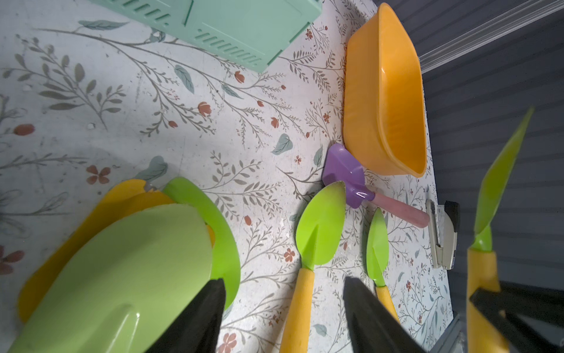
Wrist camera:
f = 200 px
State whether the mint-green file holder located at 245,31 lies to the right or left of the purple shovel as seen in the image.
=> left
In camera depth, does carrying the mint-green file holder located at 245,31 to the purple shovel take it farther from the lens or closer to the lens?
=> farther
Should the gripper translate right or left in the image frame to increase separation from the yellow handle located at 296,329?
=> left
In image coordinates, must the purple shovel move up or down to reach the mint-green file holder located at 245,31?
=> up
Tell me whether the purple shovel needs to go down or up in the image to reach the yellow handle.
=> down
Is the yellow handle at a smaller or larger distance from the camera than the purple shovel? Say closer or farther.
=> closer
